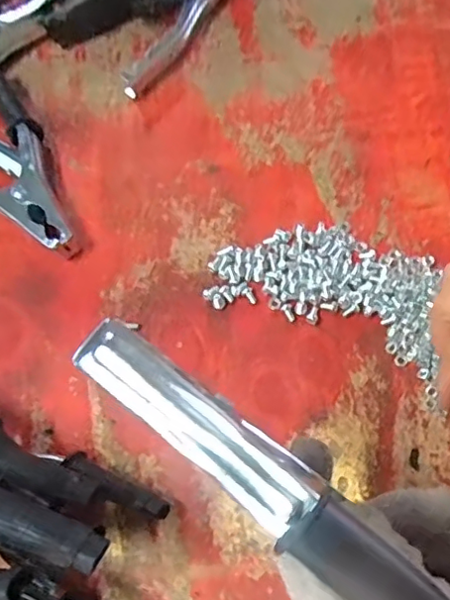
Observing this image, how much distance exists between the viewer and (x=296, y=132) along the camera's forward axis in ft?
1.388

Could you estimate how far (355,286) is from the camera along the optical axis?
35.8 cm

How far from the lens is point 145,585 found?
0.306 m

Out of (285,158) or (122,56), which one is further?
(122,56)

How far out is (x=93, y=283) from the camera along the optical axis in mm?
395

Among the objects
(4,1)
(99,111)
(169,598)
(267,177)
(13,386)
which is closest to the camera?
(169,598)

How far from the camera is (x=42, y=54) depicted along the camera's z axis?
47.9 centimetres

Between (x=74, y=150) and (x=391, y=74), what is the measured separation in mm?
232

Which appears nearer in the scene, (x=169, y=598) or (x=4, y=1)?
(x=169, y=598)

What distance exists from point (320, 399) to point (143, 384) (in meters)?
0.177

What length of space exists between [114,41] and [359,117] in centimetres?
18.8

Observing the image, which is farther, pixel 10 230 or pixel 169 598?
pixel 10 230

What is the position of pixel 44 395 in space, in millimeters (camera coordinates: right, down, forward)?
(-106, 62, 361)

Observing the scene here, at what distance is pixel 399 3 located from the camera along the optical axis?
0.463m

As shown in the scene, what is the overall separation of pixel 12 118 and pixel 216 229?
0.482 feet

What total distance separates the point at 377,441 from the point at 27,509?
0.189 metres

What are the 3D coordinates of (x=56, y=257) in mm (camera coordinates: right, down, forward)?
(-105, -21, 404)

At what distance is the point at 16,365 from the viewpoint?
375mm

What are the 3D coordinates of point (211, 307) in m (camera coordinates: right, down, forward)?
(-0.006, 0.008, 0.371)

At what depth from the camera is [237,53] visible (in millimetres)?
457

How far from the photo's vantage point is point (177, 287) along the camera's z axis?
0.383 metres

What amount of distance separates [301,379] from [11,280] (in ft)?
0.657

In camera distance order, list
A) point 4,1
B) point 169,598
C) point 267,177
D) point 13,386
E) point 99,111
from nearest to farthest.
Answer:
point 169,598
point 13,386
point 267,177
point 99,111
point 4,1
